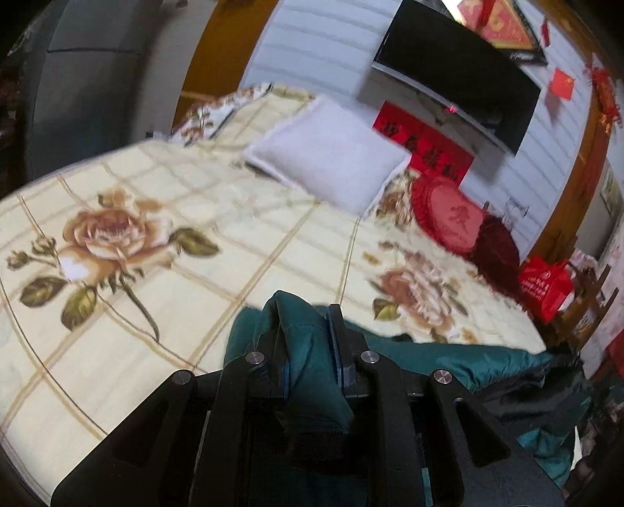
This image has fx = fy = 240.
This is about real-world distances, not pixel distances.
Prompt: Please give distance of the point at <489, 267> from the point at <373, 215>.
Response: Approximately 24.2 inches

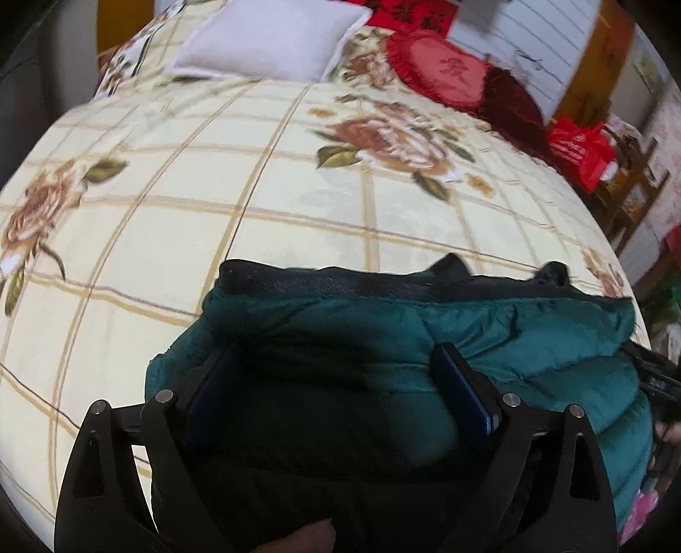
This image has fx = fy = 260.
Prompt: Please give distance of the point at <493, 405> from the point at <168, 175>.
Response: Approximately 11.6 inches

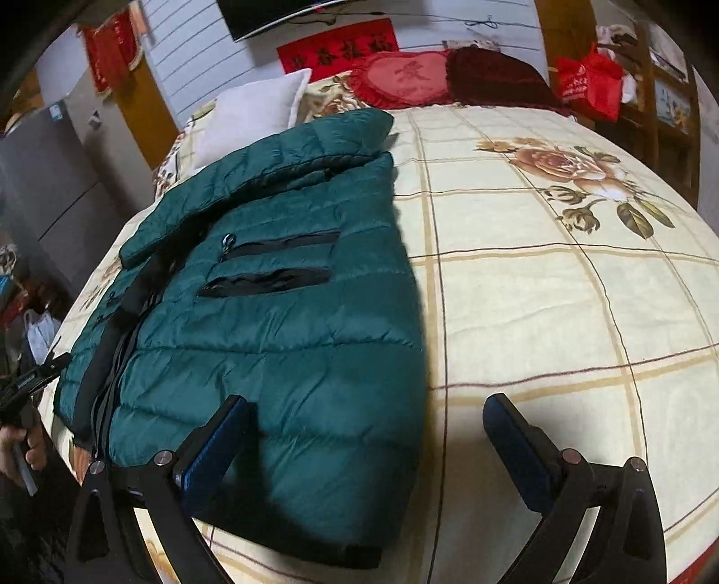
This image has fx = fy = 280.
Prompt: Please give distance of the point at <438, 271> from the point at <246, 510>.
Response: Approximately 6.3 inches

